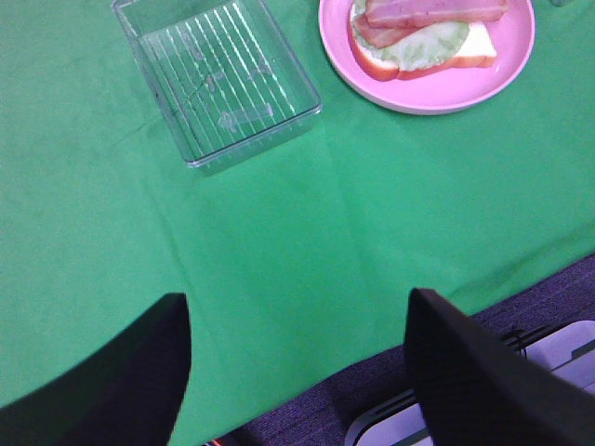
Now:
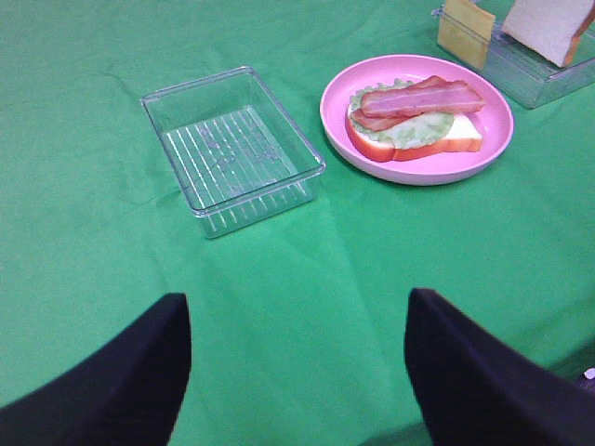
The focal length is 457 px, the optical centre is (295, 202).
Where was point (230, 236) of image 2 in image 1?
[225, 171]
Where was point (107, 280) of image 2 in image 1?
[109, 219]
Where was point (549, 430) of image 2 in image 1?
on the gripper
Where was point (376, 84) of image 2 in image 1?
out of view
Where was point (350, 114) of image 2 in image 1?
[352, 20]
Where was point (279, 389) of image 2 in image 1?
[276, 326]
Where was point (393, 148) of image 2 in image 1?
[398, 68]
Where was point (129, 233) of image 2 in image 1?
[123, 167]
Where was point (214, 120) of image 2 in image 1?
[197, 19]
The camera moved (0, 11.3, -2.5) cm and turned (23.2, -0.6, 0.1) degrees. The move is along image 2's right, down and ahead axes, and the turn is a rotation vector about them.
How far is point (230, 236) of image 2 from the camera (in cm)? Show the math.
In image 1: (225, 171)
Lens distortion: small
Without the rotation = (225, 171) rotated by (-23.2, 0.6, -0.1) degrees = (226, 362)
Parallax in y = 362 - 236 = 126 px
Pixels from centre = 362 - 202 = 160 px
Depth = (focal length · move down - pixels from centre · move ahead) / parallax = (457 · 11.3 - 160 · (-2.5)) / 126 = (5164.1 - (-400)) / 126 = 5564.1 / 126 = 44.2 cm
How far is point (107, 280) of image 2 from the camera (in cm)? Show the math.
In image 1: (109, 219)
Lens distortion: small
Without the rotation = (109, 219) rotated by (-23.2, 0.6, -0.1) degrees = (96, 418)
Parallax in y = 418 - 280 = 138 px
Pixels from centre = 418 - 202 = 216 px
Depth = (focal length · move down - pixels from centre · move ahead) / parallax = (457 · 11.3 - 216 · (-2.5)) / 138 = (5164.1 - (-540)) / 138 = 5704.1 / 138 = 41.3 cm
